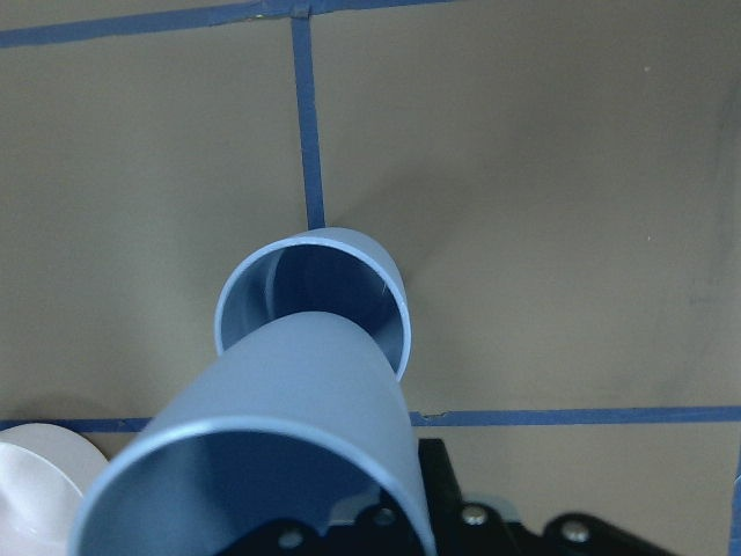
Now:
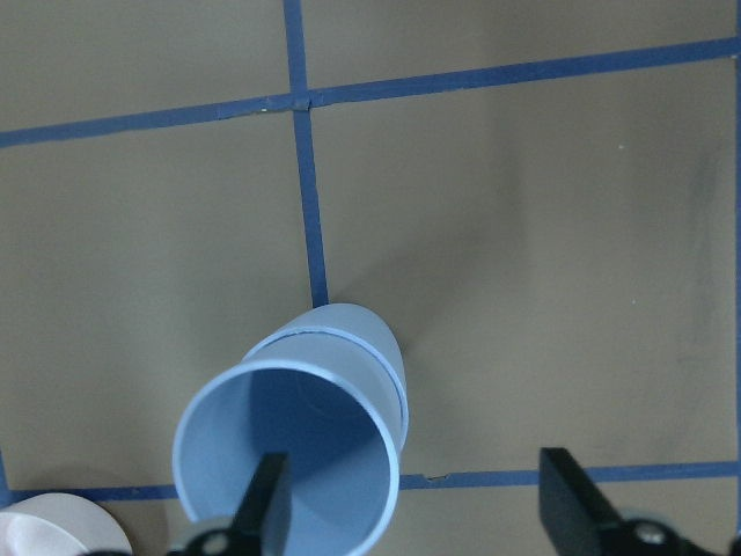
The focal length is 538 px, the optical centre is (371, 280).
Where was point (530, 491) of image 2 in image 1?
[529, 432]
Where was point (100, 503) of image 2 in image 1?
[84, 434]
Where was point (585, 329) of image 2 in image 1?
[595, 265]
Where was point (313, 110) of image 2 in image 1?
[313, 18]
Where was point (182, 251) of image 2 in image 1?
[170, 172]
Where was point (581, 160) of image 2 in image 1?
[603, 80]
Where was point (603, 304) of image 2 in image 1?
[617, 238]
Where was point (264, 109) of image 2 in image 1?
[260, 15]
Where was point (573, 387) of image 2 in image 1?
[580, 325]
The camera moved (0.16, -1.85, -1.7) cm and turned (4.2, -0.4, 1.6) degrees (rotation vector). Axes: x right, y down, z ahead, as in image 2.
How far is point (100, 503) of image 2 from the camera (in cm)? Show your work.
Match in image 1: (84, 434)
Lens distortion: small
With the camera's turn undone = (84, 434) rotated by (-4.2, 0.4, -1.6) degrees = (87, 485)
Disparity in y = 485 − 503 = -18 px
Pixels from centre = 485 − 280 = 205 px
Depth = (focal length × move down − pixels from centre × move ahead) / disparity = (538 × (-1.85) − 205 × (-1.7)) / (-18) = (-995.3 − (-348.5)) / (-18) = -646.8 / (-18) = 35.9 cm
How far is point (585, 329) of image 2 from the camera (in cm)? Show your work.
Match in image 1: (595, 265)
Lens distortion: small
With the camera's turn undone = (595, 265) rotated by (-4.2, 0.4, -1.6) degrees = (600, 298)
Disparity in y = 298 − 329 = -31 px
Pixels from centre = 298 − 280 = 18 px
Depth = (focal length × move down − pixels from centre × move ahead) / disparity = (538 × (-1.85) − 18 × (-1.7)) / (-31) = (-995.3 − (-30.6)) / (-31) = -964.7 / (-31) = 31.1 cm
